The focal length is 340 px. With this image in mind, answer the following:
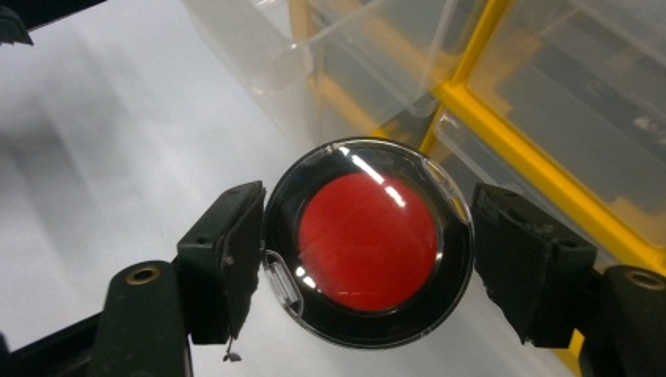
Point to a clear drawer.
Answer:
[314, 54]

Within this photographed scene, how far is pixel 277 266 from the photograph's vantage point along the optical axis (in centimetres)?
8.2

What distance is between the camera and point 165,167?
0.30 metres

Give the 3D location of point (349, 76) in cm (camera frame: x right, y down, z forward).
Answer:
(0.7, -4.8, 14.6)

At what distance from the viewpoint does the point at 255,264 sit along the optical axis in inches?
3.30

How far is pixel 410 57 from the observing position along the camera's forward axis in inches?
5.89

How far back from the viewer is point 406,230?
0.08 meters

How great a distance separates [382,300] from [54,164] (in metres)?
0.34

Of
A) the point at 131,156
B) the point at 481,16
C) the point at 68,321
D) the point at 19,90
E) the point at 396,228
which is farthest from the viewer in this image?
the point at 19,90

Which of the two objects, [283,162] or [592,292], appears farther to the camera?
[283,162]

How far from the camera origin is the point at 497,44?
148 mm

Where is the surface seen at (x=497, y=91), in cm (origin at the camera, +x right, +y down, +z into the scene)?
(7.9, -4.6, 16.3)

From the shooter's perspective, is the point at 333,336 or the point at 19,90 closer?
the point at 333,336

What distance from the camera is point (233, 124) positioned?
0.31 meters

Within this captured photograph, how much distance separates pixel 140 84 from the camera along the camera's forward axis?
0.33m

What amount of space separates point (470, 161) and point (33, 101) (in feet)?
1.29

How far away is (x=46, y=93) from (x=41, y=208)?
0.12 m
